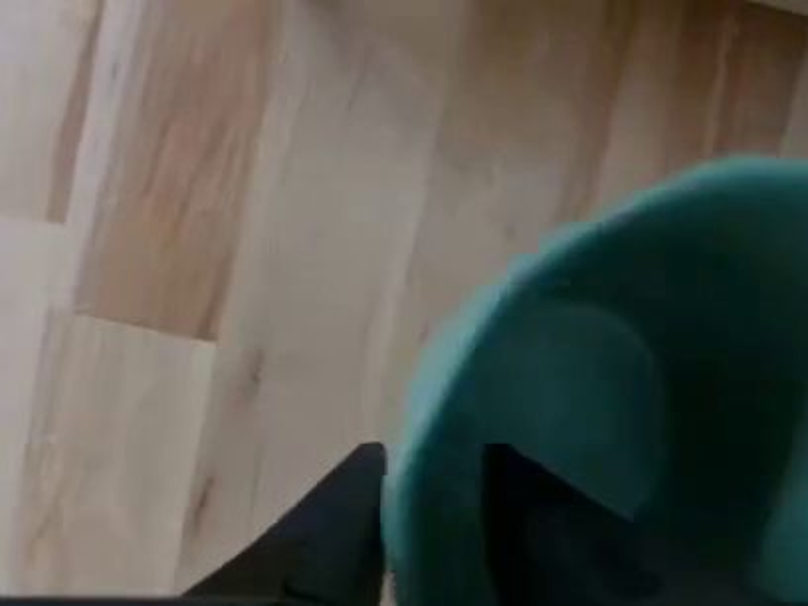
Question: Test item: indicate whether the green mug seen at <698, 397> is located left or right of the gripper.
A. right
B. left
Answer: A. right

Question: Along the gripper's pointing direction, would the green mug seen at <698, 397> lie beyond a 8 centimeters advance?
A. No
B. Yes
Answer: A. No

